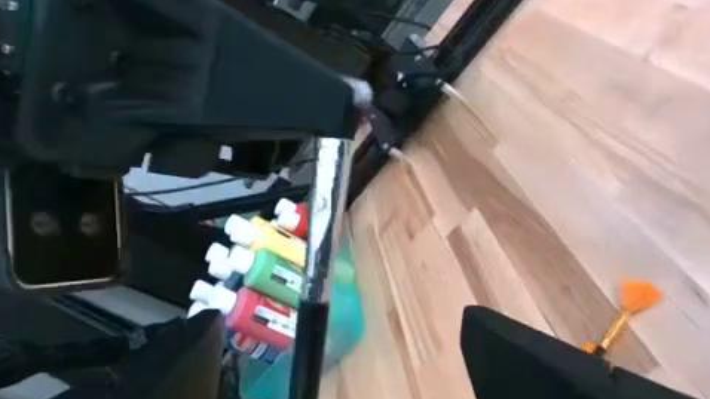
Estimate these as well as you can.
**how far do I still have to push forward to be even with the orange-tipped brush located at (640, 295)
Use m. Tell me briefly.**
0.175 m ahead.

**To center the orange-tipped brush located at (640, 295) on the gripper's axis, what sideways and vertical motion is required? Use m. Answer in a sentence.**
Move 0.201 m to the right and 0.083 m down.

